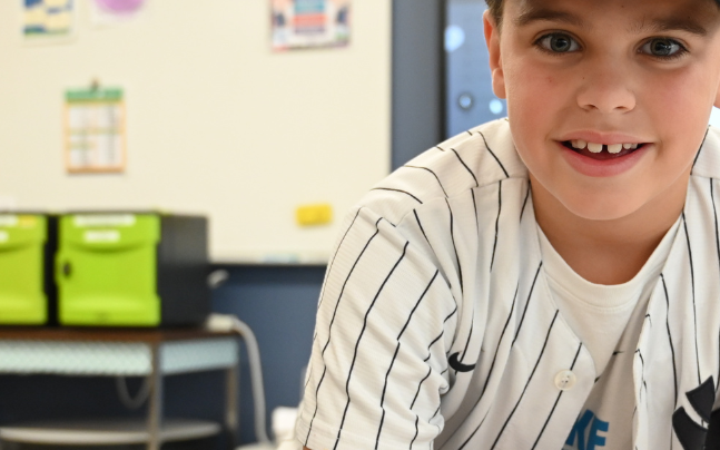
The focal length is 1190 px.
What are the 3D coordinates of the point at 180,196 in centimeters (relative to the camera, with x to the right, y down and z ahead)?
(-60, -9, 421)

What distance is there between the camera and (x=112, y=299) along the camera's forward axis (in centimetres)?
374

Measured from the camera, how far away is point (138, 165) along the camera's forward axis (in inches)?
169

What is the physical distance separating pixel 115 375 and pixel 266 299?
1.97 feet

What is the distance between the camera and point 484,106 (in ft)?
12.3

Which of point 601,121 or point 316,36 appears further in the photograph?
point 316,36

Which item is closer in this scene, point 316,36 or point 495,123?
point 495,123

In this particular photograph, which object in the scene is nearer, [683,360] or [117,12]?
[683,360]

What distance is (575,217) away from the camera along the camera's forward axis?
1089mm

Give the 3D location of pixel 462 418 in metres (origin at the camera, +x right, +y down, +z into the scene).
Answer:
(0.10, 0.19, 1.13)

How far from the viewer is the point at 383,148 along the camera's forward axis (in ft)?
13.0

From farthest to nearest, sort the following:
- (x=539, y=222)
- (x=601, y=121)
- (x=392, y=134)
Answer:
1. (x=392, y=134)
2. (x=539, y=222)
3. (x=601, y=121)

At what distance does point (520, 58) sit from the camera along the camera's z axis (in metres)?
0.97

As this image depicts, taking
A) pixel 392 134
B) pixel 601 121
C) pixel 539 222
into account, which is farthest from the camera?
pixel 392 134

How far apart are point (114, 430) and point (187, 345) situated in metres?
0.34

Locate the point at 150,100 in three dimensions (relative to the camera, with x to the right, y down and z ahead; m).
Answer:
(-0.71, -0.42, 4.27)

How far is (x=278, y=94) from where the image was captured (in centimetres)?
408

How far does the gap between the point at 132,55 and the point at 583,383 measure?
11.3 feet

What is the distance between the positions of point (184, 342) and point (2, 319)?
579mm

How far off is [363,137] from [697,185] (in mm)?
2895

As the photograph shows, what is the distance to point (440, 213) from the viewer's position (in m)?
1.07

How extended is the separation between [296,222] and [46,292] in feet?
2.65

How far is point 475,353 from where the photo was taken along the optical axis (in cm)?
109
